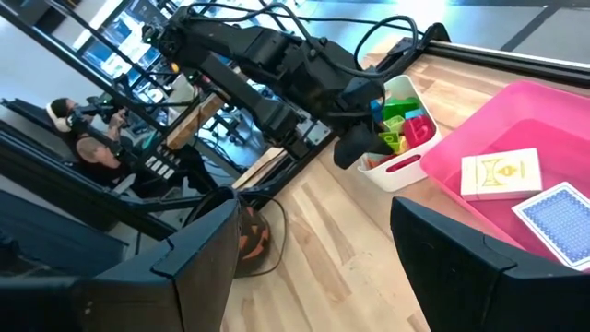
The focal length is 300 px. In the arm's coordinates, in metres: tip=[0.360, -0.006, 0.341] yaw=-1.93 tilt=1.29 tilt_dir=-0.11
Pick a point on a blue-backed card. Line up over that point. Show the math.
Blue-backed card: pixel (554, 212)
Where the gripper would land: below the picture
Error right in the picture ≈ 0.098 m
Error up in the picture ≈ 0.149 m
Picture right, in the arm's axes = (cos(yaw), sin(yaw)) = (cos(-1.93), sin(-1.93)) = (-0.352, -0.936)
Picture up, in the arm's axes = (-sin(yaw), cos(yaw)) = (0.936, -0.352)
Move = error right · picture right + error up · picture up = 0.098 · (-0.352, -0.936) + 0.149 · (0.936, -0.352) = (0.105, -0.144) m
Target = tip + move = (0.360, -0.006) + (0.105, -0.144) = (0.465, -0.150) m
Distance to move = √(0.105² + (-0.144)²) = 0.178 m
Lined up to begin with (within 0.02 m)? 0.178 ≥ 0.02, so no
